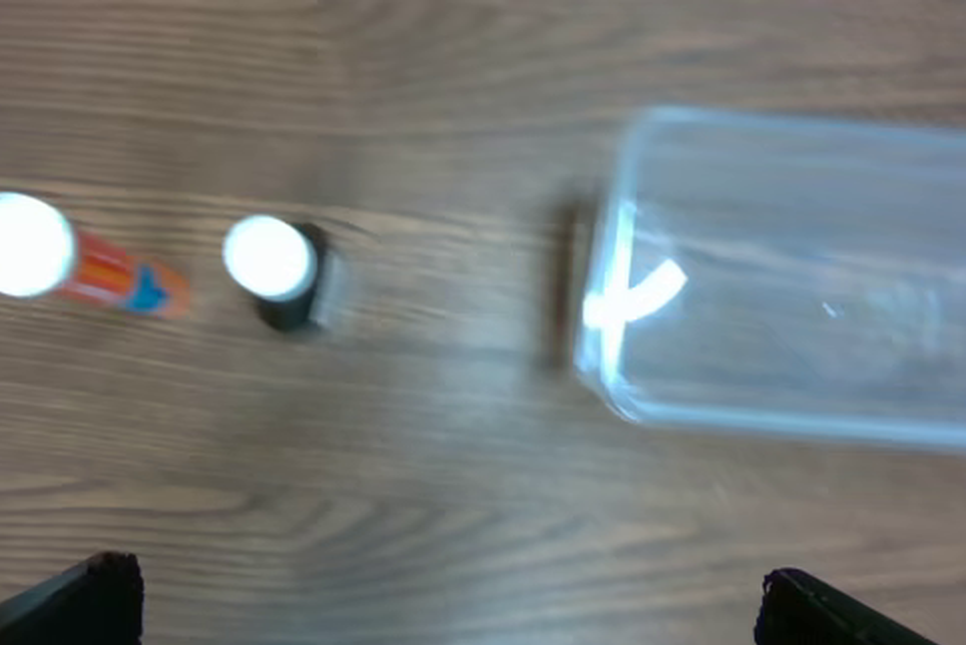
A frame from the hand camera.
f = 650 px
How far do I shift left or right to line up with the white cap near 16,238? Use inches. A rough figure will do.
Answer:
left 6 in
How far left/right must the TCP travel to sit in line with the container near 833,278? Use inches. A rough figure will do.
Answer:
right 9 in
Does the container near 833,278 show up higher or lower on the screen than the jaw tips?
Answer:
higher
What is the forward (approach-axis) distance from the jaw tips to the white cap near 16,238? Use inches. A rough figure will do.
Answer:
6 in
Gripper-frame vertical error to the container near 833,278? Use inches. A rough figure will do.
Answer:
down 2 in
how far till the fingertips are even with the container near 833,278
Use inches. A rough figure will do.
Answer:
11 in
